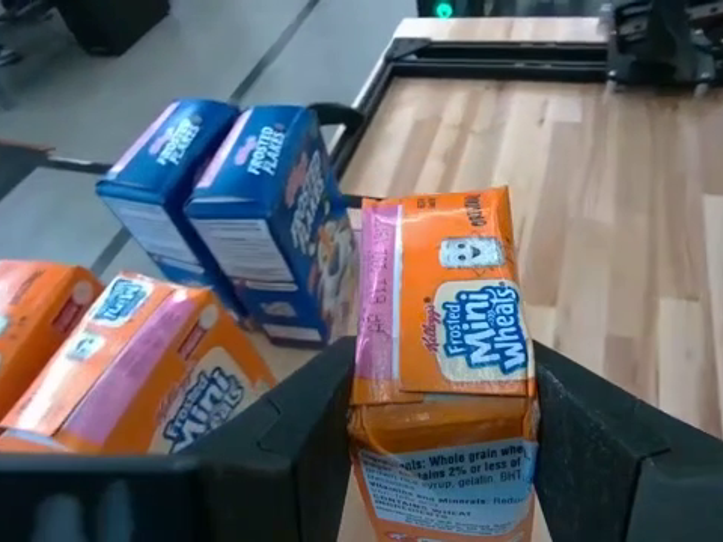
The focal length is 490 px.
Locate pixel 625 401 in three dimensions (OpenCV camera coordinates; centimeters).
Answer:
(4.0, 2.0, 7.1)

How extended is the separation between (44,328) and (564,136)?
1.904ft

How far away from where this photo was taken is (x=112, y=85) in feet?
9.575

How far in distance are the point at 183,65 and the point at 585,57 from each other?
2.765 metres

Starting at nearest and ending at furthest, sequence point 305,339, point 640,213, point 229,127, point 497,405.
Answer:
point 497,405 → point 229,127 → point 305,339 → point 640,213

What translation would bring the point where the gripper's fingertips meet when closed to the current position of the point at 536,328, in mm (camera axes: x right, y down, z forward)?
(144, 33, 330)

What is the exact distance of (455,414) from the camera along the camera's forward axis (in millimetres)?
84

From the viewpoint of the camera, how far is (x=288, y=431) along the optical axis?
2.55 inches

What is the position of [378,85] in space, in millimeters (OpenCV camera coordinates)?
(27, -274, 721)

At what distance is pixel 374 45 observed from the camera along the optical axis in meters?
2.628

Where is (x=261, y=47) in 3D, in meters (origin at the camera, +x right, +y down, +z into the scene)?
(-0.574, -1.295, 2.872)

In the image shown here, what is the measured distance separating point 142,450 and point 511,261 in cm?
14.1

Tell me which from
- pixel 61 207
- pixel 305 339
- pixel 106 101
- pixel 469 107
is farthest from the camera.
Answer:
pixel 106 101

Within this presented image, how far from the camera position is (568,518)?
7.4cm

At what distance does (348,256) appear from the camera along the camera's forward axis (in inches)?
11.93

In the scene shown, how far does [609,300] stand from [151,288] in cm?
40.2

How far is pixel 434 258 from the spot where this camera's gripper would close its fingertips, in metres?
0.023

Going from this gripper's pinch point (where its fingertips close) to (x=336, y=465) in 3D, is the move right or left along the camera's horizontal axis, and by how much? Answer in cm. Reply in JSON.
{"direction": "left", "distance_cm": 2.2}

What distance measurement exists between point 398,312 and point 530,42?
2.425 ft

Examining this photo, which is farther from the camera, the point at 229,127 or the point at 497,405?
the point at 229,127

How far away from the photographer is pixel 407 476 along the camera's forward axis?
9.3 cm

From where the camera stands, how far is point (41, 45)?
3454 millimetres

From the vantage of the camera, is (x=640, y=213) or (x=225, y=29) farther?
(x=225, y=29)

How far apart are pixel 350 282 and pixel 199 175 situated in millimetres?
109

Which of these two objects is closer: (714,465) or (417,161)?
(714,465)

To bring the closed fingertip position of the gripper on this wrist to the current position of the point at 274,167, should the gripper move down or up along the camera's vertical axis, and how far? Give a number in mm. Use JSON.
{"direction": "up", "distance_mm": 65}

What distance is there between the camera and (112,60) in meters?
3.123
